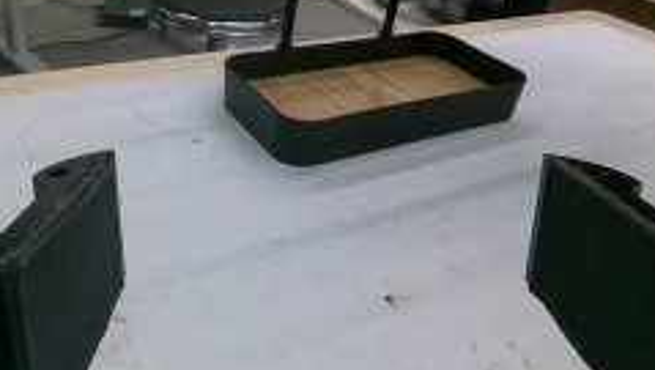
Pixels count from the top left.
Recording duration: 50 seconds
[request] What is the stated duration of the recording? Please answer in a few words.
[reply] 50 seconds
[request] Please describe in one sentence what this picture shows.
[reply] The picture shows a black-rimmed tray with a wooden base resting on a white tabletop, viewed between two dark gripper fingers.
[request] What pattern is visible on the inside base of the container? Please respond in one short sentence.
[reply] The base displays a striped wood grain pattern.
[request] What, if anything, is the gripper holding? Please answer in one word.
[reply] Nothing
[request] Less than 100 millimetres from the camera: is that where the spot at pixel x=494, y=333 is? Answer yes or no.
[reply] no
